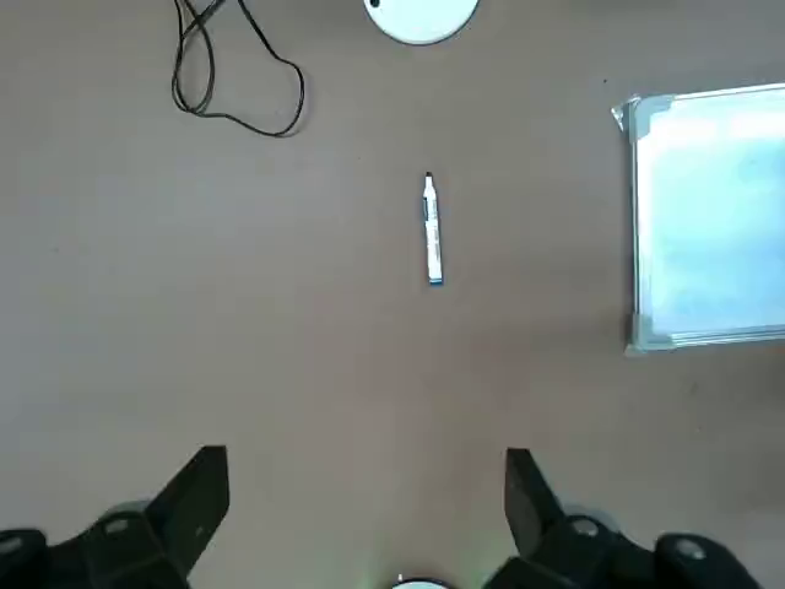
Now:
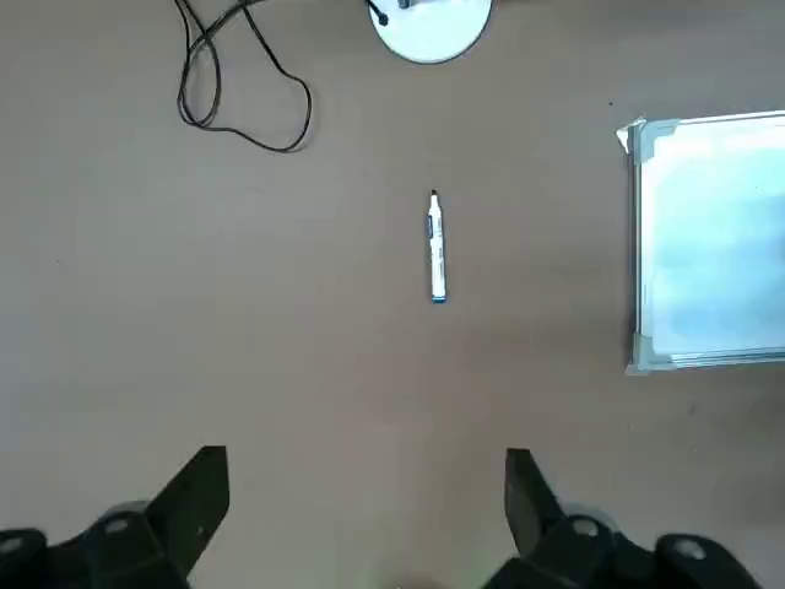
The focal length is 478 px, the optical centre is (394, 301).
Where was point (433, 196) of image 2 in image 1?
[428, 178]
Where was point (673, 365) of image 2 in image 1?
[673, 344]
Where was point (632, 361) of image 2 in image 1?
[631, 341]
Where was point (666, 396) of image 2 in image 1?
[666, 377]
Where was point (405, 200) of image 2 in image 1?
[400, 183]
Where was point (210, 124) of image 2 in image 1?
[204, 110]
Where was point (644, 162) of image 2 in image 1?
[640, 139]
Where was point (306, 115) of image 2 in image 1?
[299, 99]
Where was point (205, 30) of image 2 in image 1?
[197, 15]
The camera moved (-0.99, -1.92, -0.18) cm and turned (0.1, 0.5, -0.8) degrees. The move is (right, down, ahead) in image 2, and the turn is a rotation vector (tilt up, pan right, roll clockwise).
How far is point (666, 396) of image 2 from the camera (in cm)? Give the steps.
Same point in image 1: (666, 377)
Lens distortion: small
Corrected for the turn = (666, 377) rotated by (-0.1, -0.5, 0.8) degrees = (659, 381)
Disparity in y = 381 − 396 = -15 px
Pixels from centre = 381 − 301 = 80 px
Depth = (focal length × move down − pixels from centre × move ahead) ÷ disparity = (478 × (-1.92) − 80 × (-0.18)) ÷ (-15) = (-917.76 − (-14.4)) ÷ (-15) = -903.36 ÷ (-15) = 60.2 cm
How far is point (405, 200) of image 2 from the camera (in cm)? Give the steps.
Same point in image 1: (400, 183)
Lens distortion: small
Corrected for the turn = (400, 183) rotated by (-0.1, -0.5, 0.8) degrees = (397, 184)
Disparity in y = 184 − 200 = -16 px
Pixels from centre = 184 − 301 = -117 px
Depth = (focal length × move down − pixels from centre × move ahead) ÷ disparity = (478 × (-1.92) − (-117) × (-0.18)) ÷ (-16) = (-917.76 − 21.06) ÷ (-16) = -938.82 ÷ (-16) = 58.7 cm
